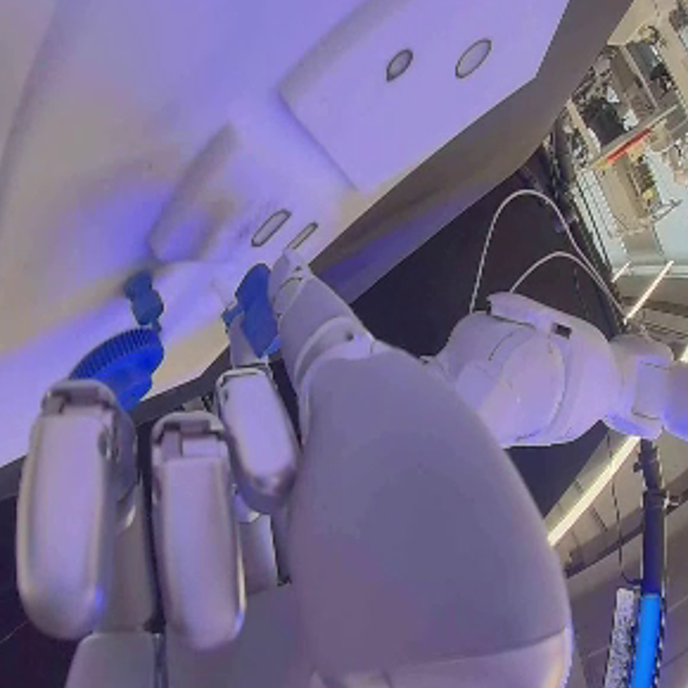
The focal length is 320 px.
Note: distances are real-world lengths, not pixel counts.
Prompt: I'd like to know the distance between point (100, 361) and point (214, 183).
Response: 106 mm

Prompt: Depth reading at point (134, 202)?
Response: 94 mm

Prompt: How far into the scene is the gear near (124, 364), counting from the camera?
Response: 159 mm

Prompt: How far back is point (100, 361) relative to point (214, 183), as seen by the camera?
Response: 32 mm

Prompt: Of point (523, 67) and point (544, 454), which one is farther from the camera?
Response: point (544, 454)

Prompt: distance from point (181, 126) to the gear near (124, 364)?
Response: 123 mm

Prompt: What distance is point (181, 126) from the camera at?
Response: 84 mm

